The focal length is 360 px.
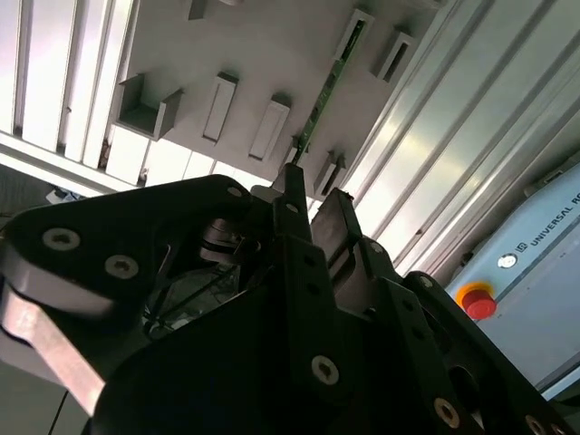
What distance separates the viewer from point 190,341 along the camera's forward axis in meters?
0.07

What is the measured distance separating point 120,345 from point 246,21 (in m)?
0.27

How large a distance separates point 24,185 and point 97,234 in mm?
1572

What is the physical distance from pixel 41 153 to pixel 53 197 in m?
1.15

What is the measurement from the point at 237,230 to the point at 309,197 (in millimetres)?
241

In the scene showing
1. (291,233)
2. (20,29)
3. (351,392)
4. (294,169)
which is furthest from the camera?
(20,29)

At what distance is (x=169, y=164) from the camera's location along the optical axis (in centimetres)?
34.5

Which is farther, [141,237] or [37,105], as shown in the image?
[37,105]

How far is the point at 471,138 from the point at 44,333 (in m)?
0.34

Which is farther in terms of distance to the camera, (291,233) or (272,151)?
(272,151)

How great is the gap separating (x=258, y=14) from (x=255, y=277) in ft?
0.77

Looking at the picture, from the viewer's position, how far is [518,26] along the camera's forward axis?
0.27 metres

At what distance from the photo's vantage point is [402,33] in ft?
0.84

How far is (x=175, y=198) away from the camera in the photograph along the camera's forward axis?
0.10 m

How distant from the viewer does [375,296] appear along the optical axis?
99mm

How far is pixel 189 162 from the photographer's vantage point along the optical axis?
1.125ft

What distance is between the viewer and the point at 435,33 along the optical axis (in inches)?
10.84

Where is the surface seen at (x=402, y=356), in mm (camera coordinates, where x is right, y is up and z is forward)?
(25, -31, 78)

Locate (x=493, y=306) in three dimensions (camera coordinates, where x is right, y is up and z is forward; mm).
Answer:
(195, -88, 339)

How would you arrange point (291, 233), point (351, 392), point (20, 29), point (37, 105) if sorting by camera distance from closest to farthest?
point (351, 392), point (291, 233), point (20, 29), point (37, 105)

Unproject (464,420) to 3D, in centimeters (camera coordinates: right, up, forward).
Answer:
(3.4, -3.9, 6.8)

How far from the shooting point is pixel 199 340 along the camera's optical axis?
69 mm

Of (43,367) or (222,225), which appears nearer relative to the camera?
(43,367)
